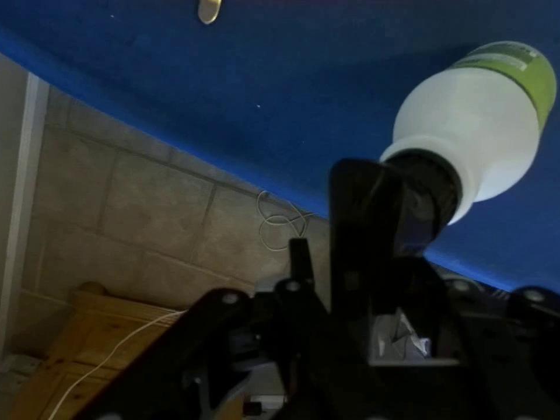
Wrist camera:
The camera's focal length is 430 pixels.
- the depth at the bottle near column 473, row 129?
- Close to 21.1 cm.
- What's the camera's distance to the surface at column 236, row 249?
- That's 137.4 cm.
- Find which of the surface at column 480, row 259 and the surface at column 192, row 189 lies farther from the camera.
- I'd go with the surface at column 192, row 189.
